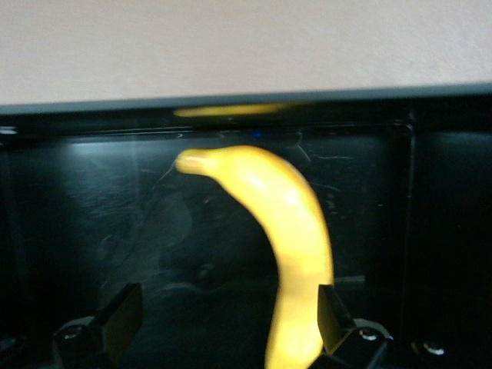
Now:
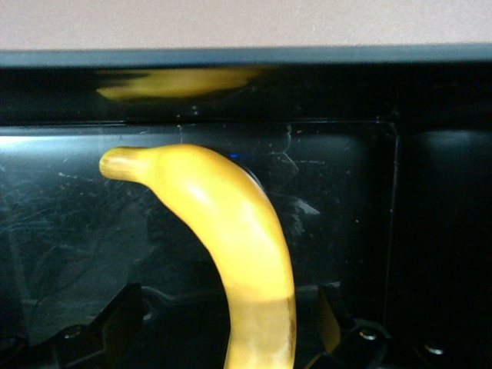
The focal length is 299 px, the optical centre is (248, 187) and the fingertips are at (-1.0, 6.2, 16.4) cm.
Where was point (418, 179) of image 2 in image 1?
[431, 170]
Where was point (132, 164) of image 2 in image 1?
[204, 161]
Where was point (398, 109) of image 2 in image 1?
[413, 114]
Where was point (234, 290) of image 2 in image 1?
[285, 257]
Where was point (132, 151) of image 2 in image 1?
[203, 151]
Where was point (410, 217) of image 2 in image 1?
[425, 201]
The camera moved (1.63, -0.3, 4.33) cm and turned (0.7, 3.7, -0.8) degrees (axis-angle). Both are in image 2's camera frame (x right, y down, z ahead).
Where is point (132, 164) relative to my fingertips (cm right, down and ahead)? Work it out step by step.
Same point in image 1: (204, 161)
Lens distortion: small
Corrected for the turn = (204, 161) rotated by (-0.7, -3.7, 0.8) degrees = (184, 164)
Parallax in x = 184 - 132 = 52 px
Pixels from centre = 184 - 248 = -64 px
Depth = (focal length * move right - pixels from centre * move ahead) / parallax = (299 * 1.63 - (-64) * 4.33) / 52 = (487.37 - (-277.12)) / 52 = 764.49 / 52 = 14.7 cm
Right of the camera = (x - centre x) * depth / focal length = (132 - 248) * 14.7 / 299 = -5.7 cm
Down from the camera = (y - centre y) * depth / focal length = (164 - 187) * 14.7 / 299 = -1.1 cm
From the fingertips = (right, down, depth) - fingertips = (-5.7, -1.1, 14.7) - (-1.0, 6.2, 16.4) = (-4.7, -7.3, -1.7) cm
Between the fingers? no
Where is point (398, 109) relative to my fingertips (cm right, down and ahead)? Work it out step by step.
Same point in image 1: (413, 114)
Lens distortion: small
Corrected for the turn = (413, 114) rotated by (-0.7, -3.7, 0.8) degrees = (389, 122)
Parallax in y = 122 - 109 = 13 px
Pixels from centre = 122 - 187 = -65 px
Depth = (focal length * move down - pixels from centre * move ahead) / parallax = (299 * (-0.3) - (-65) * 4.33) / 13 = (-89.7 - (-281.45)) / 13 = 191.75 / 13 = 14.8 cm
Right of the camera = (x - centre x) * depth / focal length = (398 - 248) * 14.8 / 299 = 7.4 cm
Down from the camera = (y - centre y) * depth / focal length = (109 - 187) * 14.8 / 299 = -3.9 cm
From the fingertips = (right, down, depth) - fingertips = (7.4, -3.9, 14.8) - (-1.0, 6.2, 16.4) = (8.4, -10.1, -1.6) cm
Between the fingers? no
